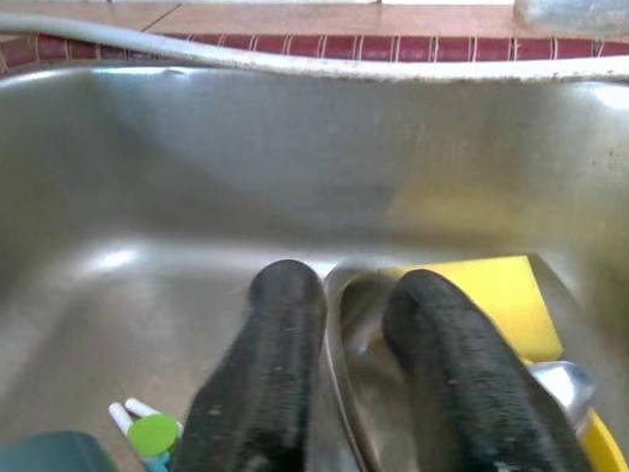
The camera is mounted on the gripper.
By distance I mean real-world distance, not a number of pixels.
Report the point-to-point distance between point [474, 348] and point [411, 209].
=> approx. 9.0 inches
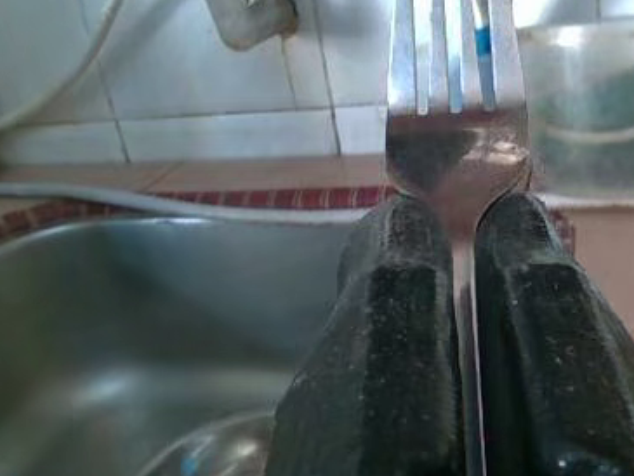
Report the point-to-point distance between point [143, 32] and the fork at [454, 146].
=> approx. 19.1 inches
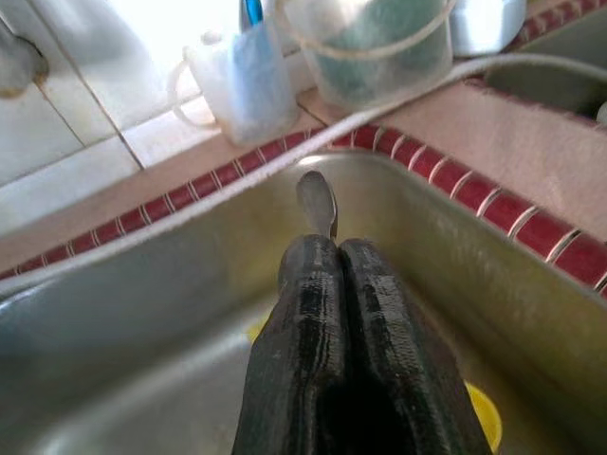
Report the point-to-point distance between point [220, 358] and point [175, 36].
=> approx. 10.7 inches
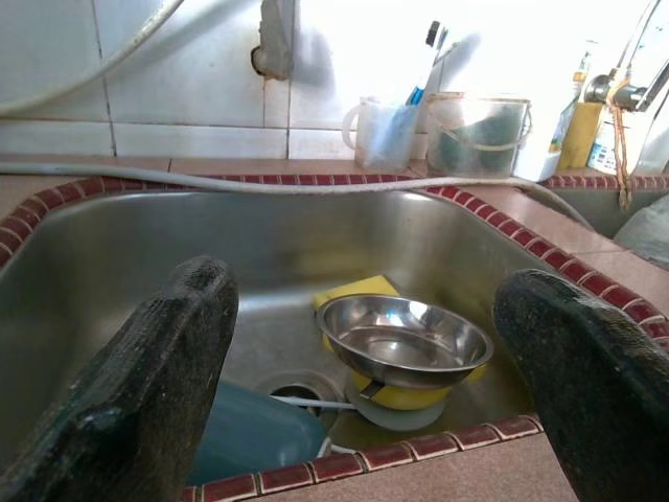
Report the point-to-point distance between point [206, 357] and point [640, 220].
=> approx. 26.4 inches
